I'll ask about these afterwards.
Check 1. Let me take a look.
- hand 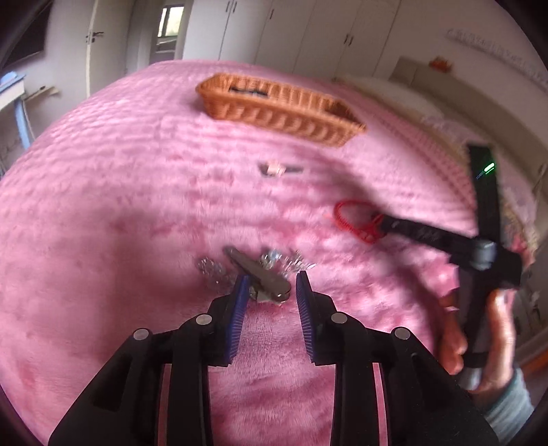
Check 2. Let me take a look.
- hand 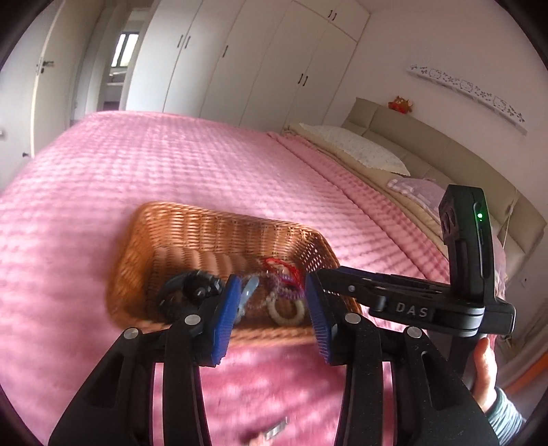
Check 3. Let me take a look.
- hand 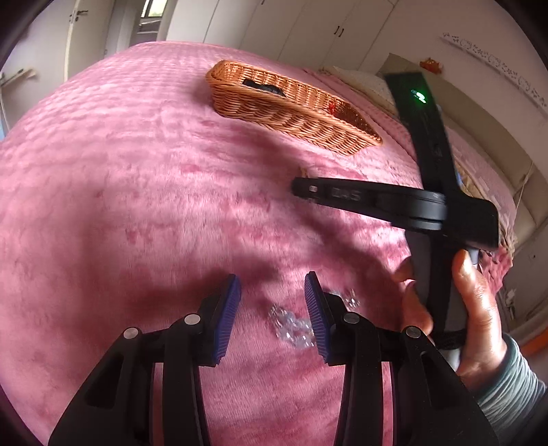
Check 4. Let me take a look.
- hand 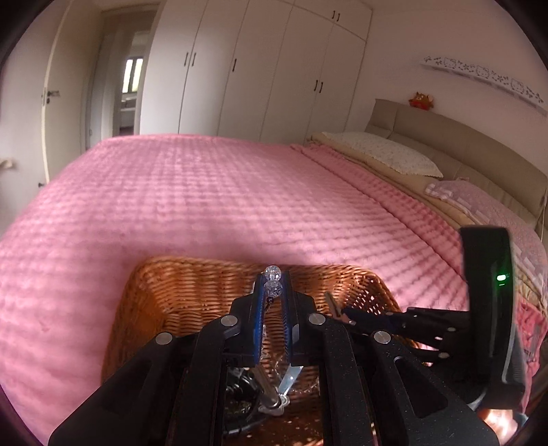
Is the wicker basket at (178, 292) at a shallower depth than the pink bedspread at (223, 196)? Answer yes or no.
yes
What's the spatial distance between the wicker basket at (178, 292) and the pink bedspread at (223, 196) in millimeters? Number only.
306
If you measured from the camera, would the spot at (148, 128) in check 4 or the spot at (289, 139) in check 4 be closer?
spot at (148, 128) in check 4
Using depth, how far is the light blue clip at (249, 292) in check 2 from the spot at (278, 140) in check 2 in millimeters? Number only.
1127
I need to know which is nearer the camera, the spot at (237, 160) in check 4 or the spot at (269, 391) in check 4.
spot at (269, 391) in check 4
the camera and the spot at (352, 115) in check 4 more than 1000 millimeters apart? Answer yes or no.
yes
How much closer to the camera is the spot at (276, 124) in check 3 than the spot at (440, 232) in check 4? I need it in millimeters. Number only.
302
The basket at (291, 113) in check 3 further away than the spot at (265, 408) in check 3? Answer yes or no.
yes
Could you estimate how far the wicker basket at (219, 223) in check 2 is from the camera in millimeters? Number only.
302
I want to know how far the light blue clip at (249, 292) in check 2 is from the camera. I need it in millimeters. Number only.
250
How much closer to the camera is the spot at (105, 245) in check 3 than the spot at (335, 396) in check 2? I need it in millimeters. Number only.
84
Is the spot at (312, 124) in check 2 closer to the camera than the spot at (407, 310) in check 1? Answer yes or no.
no
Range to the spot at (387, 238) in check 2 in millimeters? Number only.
638
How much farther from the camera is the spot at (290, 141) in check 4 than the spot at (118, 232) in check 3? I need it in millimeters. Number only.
1914
